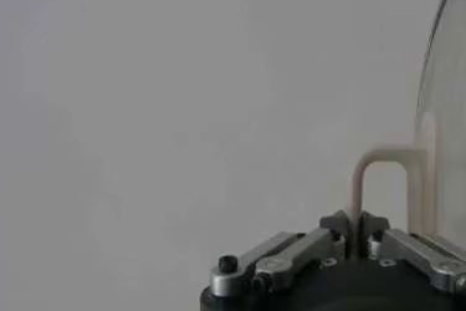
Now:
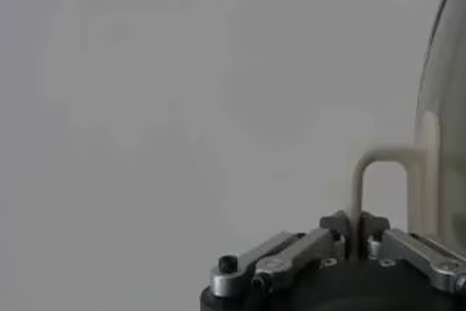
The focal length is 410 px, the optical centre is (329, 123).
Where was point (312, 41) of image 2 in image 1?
[352, 3]
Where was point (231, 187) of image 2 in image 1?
[273, 142]
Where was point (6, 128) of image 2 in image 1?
[59, 86]
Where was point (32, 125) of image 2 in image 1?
[84, 82]
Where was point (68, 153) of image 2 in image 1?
[117, 109]
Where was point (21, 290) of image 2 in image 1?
[72, 240]
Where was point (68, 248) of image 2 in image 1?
[116, 200]
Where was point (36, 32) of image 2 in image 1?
out of view
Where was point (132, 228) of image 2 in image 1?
[177, 181]
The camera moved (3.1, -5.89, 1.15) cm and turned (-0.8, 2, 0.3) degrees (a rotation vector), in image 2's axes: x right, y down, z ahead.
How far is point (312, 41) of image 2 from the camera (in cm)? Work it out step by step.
Same point in image 1: (352, 3)
Lens distortion: small
Without the rotation = (352, 3) rotated by (0.8, -2, -0.3) degrees = (337, -3)
Parallax in y = -3 - 41 = -44 px
Pixels from centre = -3 - 123 = -126 px
Depth = (focal length × move down - pixels from centre × move ahead) / parallax = (410 × (-5.89) - (-126) × 1.15) / (-44) = (-2414.9 - (-144.9)) / (-44) = -2270 / (-44) = 51.6 cm
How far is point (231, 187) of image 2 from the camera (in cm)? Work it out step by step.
Same point in image 1: (273, 142)
Lens distortion: small
Without the rotation = (273, 142) rotated by (0.8, -2, -0.3) degrees = (258, 137)
Parallax in y = 137 - 187 = -50 px
Pixels from centre = 137 - 123 = 14 px
Depth = (focal length × move down - pixels from centre × move ahead) / parallax = (410 × (-5.89) - 14 × 1.15) / (-50) = (-2414.9 - 16.1) / (-50) = -2431 / (-50) = 48.6 cm
